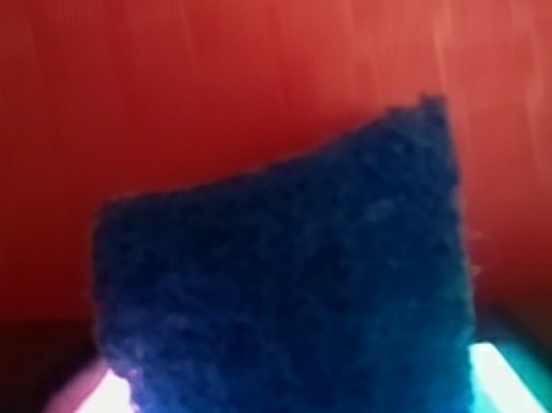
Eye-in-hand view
- please estimate depth for the spot at pixel column 100, row 153
a) 25cm b) 13cm c) 4cm d) 7cm
- d)
- Tell me if the spot at pixel column 359, row 36 is beyond 3.9cm from the camera.
a) No b) Yes
- b)
- Quick one: depth of the spot at pixel column 268, row 50?
a) 7cm b) 4cm c) 18cm d) 11cm
- a)
- How far is the spot at pixel column 114, row 121 from me, looking through this camera?
a) 7cm b) 15cm c) 32cm d) 68cm
- a)
- what is distance of the spot at pixel column 536, row 62 to the camera
a) 3cm b) 7cm
- b)
